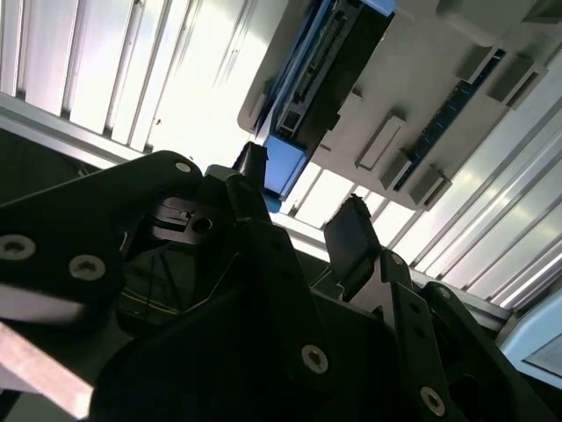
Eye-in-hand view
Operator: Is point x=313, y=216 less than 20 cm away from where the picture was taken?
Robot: no
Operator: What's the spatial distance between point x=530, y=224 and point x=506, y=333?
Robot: around 152 mm
